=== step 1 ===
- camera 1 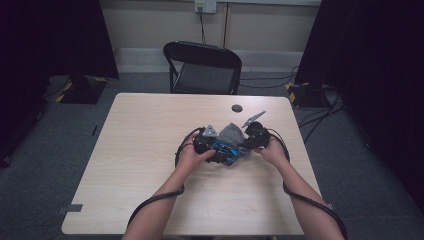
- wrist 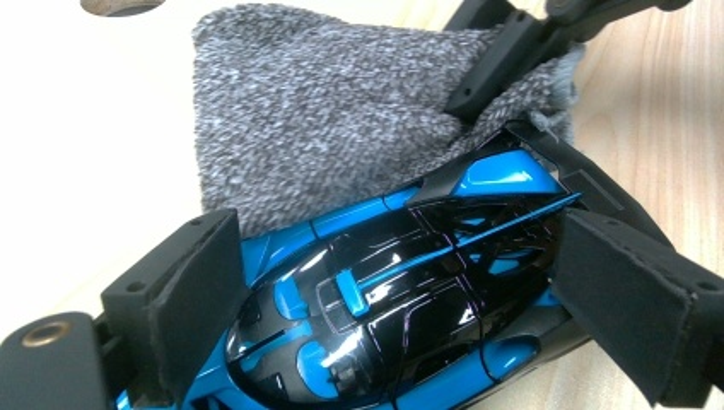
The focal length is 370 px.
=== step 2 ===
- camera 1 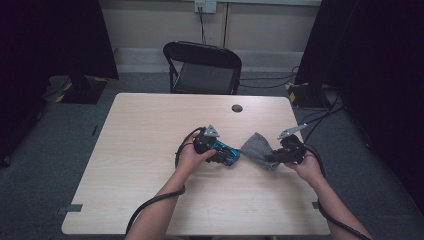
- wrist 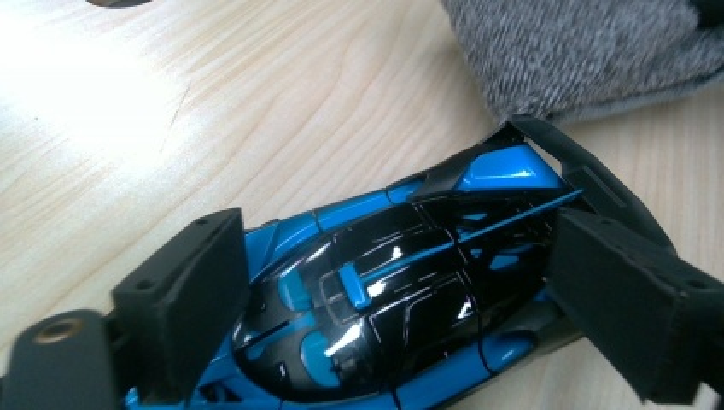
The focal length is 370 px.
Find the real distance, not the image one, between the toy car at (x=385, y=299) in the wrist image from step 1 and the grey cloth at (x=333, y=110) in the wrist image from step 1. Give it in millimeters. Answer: 60 millimetres
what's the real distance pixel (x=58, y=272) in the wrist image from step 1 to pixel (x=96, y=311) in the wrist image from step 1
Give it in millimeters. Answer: 21 millimetres
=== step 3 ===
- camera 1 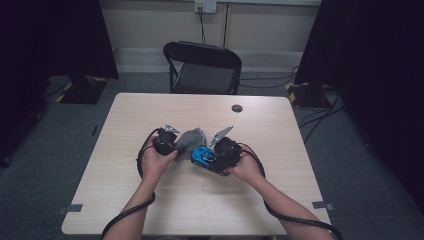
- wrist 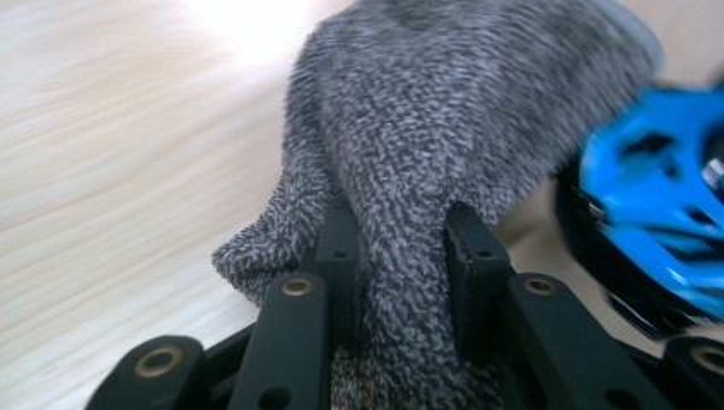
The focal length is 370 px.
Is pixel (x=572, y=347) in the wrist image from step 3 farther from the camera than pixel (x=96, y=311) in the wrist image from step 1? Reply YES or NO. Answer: NO
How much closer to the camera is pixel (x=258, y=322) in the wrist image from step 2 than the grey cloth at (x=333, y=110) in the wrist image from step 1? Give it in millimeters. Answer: 31 millimetres
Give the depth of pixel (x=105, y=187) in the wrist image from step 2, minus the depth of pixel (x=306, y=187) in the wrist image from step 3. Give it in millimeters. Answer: 33 millimetres
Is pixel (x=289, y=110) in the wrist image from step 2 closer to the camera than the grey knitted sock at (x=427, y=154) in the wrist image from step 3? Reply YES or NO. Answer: NO
